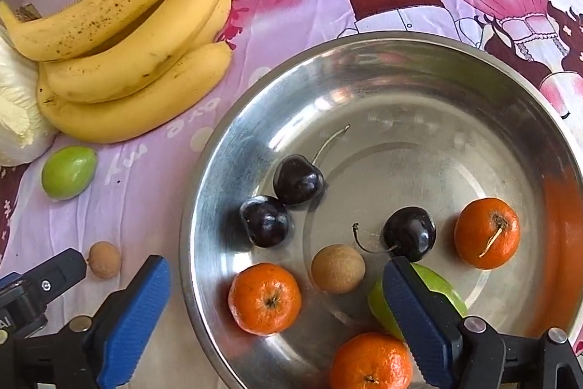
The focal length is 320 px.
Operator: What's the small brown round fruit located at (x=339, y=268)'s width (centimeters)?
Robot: 2.7 cm
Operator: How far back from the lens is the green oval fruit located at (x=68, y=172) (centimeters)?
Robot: 20.9 cm
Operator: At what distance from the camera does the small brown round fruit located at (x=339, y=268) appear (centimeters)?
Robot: 14.8 cm
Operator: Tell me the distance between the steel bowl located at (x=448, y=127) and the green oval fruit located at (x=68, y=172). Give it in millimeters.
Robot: 271 mm
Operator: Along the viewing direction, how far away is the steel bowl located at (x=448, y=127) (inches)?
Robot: 7.0 in
